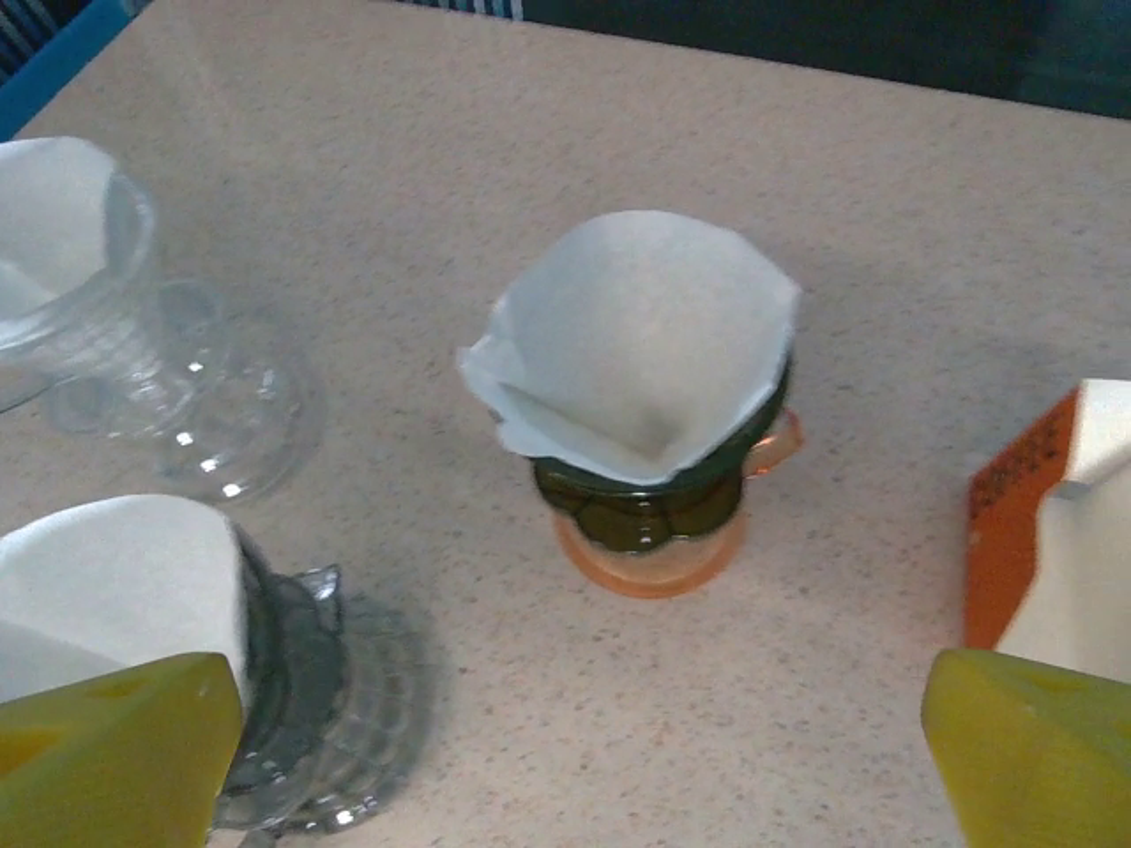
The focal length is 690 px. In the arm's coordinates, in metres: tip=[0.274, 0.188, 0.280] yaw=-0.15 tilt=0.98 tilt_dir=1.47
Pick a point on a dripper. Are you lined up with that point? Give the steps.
Dripper: at (292, 681)
Going straight down, the gripper lands at: (619, 784)
Error right in the image ≈ -0.093 m
Error up in the image ≈ 0.021 m
Image right, in the arm's axes = (cos(yaw), sin(yaw)) = (cos(-0.15), sin(-0.15)) = (0.989, -0.149)
Image up, in the arm's axes = (-sin(yaw), cos(yaw)) = (0.149, 0.989)
Move = error right × image right + error up × image up = -0.093 × (0.989, -0.149) + 0.021 × (0.149, 0.989) = (-0.089, 0.035) m
Goal = tip + move = (0.274, 0.188) + (-0.089, 0.035) = (0.185, 0.223) m
Length of the move = √((-0.089)² + 0.035²) = 0.096 m
Lined up (within 0.02 m)? 0.096 ≥ 0.02, so no
